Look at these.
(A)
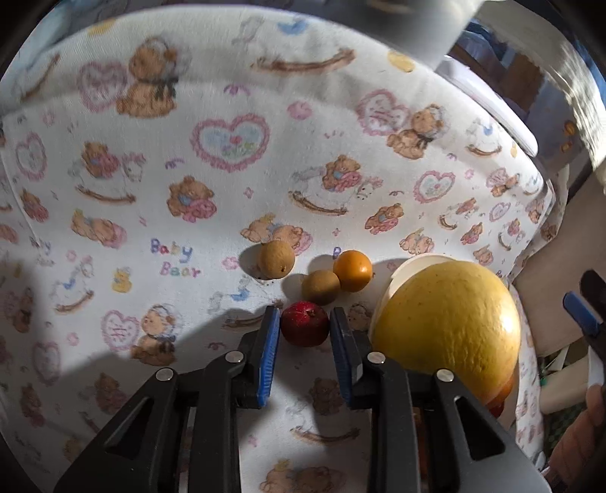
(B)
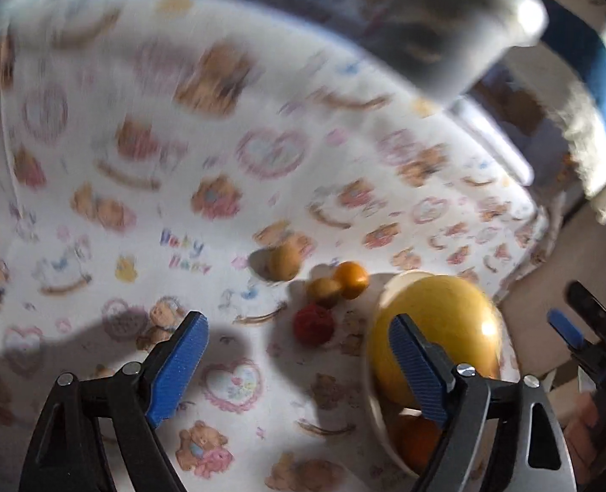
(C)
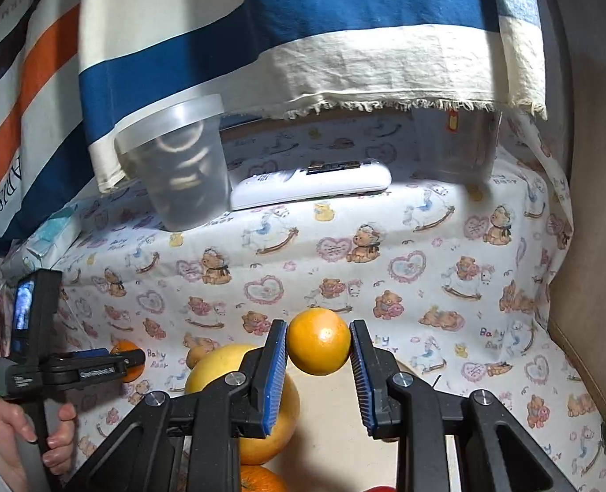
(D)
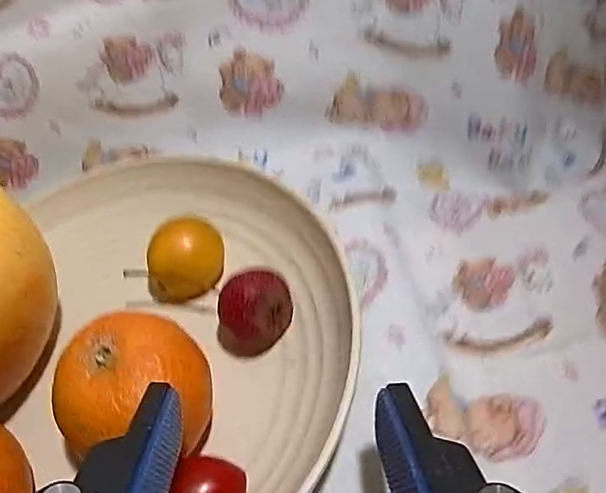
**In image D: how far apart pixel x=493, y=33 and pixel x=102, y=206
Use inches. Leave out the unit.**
7.7

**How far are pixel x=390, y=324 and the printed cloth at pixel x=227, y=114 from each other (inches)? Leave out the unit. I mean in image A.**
4.7

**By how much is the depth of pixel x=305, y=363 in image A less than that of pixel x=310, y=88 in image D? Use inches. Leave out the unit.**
4.5

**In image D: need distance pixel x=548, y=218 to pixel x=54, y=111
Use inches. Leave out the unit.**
9.1

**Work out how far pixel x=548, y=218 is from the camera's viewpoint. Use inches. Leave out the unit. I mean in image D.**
7.9

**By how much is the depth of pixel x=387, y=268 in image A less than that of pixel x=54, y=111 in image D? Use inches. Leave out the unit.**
1.6

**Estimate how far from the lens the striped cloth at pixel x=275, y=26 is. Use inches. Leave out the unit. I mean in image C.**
5.4

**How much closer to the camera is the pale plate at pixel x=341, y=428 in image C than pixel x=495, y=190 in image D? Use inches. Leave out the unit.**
2.3

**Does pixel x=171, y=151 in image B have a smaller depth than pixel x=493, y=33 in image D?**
yep

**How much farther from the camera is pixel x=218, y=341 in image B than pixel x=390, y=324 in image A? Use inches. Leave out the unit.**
1.6

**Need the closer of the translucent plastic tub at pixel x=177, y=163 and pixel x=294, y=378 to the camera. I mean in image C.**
translucent plastic tub at pixel x=177, y=163

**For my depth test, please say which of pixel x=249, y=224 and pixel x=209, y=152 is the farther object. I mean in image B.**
pixel x=249, y=224

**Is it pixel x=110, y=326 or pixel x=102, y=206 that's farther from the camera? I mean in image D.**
pixel x=102, y=206

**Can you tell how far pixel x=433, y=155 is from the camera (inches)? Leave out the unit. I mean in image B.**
5.8

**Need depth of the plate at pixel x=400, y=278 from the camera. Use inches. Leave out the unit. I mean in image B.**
8.0

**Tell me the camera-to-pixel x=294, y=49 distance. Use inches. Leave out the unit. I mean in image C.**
5.6

